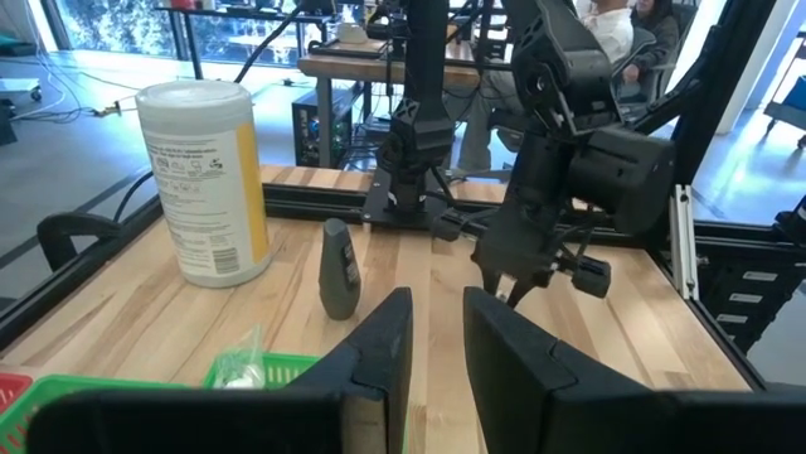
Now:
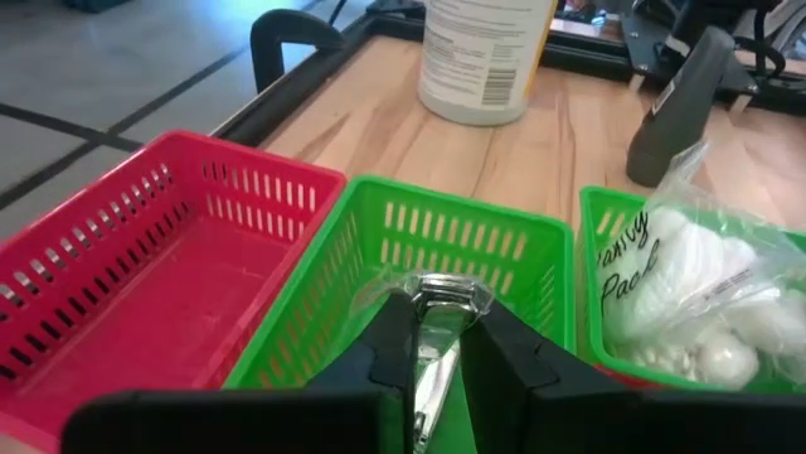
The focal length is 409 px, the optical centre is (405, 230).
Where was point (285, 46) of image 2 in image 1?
[73, 237]
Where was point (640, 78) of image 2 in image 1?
[368, 224]
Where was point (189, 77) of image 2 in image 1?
hidden
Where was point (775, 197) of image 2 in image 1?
[432, 311]
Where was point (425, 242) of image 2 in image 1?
hidden
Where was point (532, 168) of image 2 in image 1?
[251, 320]
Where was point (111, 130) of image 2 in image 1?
out of view
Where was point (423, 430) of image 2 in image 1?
out of view
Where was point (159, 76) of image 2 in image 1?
[28, 220]
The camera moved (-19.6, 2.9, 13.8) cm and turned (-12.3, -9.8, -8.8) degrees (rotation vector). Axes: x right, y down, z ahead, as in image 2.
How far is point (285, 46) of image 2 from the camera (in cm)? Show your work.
Match in image 1: (73, 237)
Lens distortion: small
Without the rotation = (73, 237) rotated by (12.3, 9.8, 8.8) degrees = (177, 110)
Shift in x = 177 − 285 = -108 px
Pixels from centre = 177 − 405 = -228 px
Depth = (focal length × move right − pixels from centre × move ahead) / shift = (409 × (-19.6) − (-228) × 13.8) / (-108) = (-8016.4 − (-3146.4)) / (-108) = -4870 / (-108) = 45.1 cm
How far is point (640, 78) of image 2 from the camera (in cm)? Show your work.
Match in image 1: (368, 224)
Lens distortion: small
Without the rotation = (368, 224) rotated by (12.3, 9.8, 8.8) degrees = (446, 134)
Shift in x = 446 − 640 = -194 px
Pixels from centre = 446 − 405 = 41 px
Depth = (focal length × move right − pixels from centre × move ahead) / shift = (409 × (-19.6) − 41 × 13.8) / (-194) = (-8016.4 − 565.8) / (-194) = -8582.2 / (-194) = 44.2 cm
